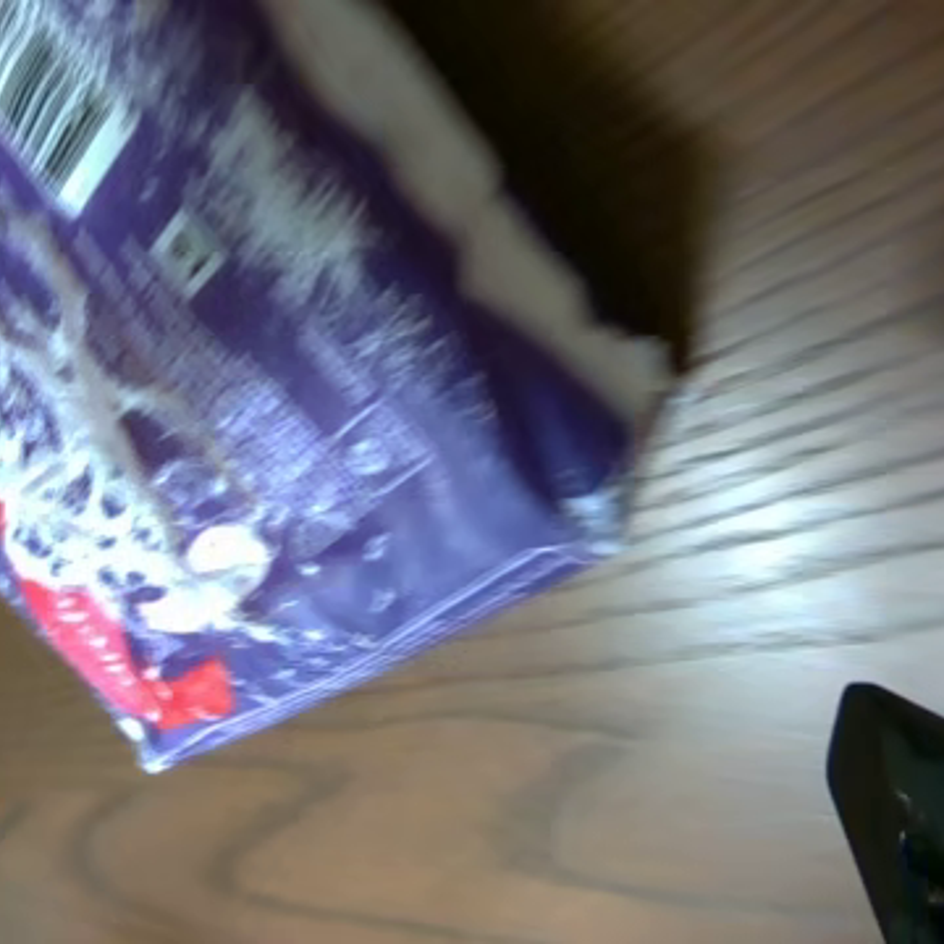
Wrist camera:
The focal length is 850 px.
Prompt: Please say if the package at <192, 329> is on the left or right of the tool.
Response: Aligning the TCP with the package at <192, 329> requires a shift to the left.

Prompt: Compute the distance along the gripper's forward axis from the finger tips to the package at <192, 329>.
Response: For the fingertips to be even with the package at <192, 329>, the arm must advance 3.5 centimeters.

